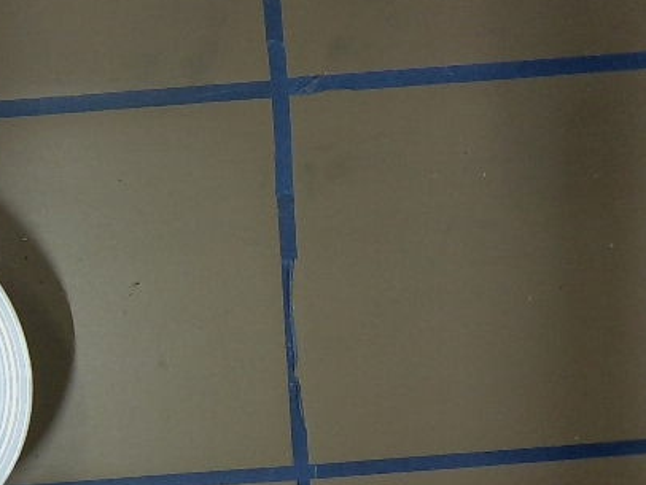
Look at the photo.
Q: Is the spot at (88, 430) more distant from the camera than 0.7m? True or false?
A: False.
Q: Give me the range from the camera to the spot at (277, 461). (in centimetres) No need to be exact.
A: 47cm.
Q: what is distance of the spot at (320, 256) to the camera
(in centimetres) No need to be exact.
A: 45cm.
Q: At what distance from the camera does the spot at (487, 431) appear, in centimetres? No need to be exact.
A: 48cm.
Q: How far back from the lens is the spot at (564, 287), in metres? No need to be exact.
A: 0.47m.
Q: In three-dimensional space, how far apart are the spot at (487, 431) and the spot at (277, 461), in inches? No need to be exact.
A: 5in.
